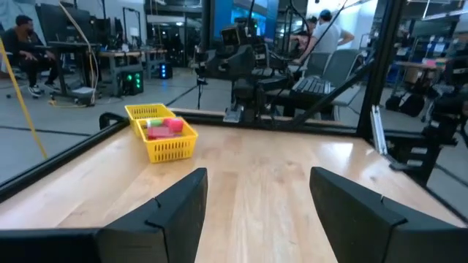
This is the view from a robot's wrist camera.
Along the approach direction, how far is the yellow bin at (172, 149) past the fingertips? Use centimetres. 35.6
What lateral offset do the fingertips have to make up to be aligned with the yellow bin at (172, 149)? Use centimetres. 14.3 left
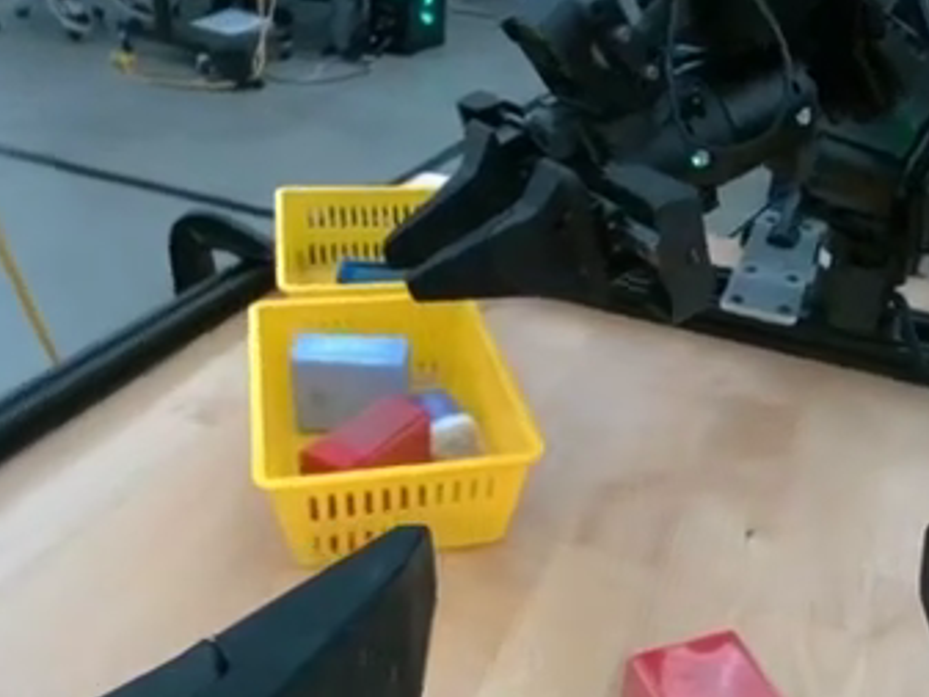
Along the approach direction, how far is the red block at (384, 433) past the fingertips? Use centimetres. 25.9
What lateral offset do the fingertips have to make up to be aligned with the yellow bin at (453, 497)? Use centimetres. 6.7 left
